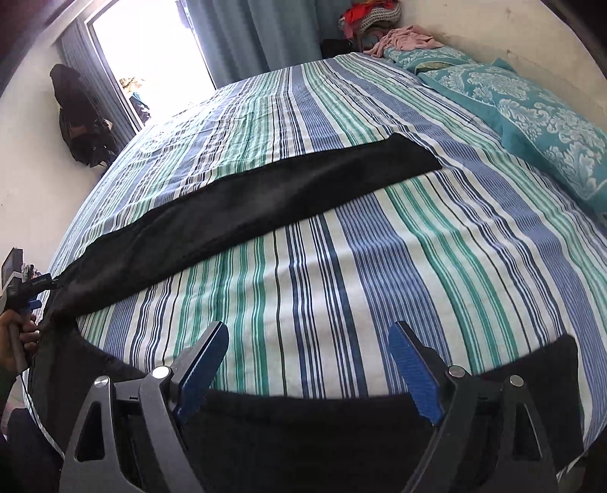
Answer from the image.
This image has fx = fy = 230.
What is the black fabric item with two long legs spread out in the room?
A pair of black trousers

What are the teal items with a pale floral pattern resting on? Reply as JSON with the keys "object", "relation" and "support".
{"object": "teal floral pillows", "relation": "on", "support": "bed"}

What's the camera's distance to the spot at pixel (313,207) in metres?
approximately 0.292 m

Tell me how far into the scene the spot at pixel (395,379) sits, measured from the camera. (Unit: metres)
approximately 0.156 m

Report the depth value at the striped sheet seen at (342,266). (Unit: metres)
approximately 0.231 m

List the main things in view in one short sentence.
There is a bed with a striped sheet, black trousers, teal pillows, curtains, a bright window, dark items hanging on the wall, a pile of clothes, a hand holding a device, and gripper jaws.

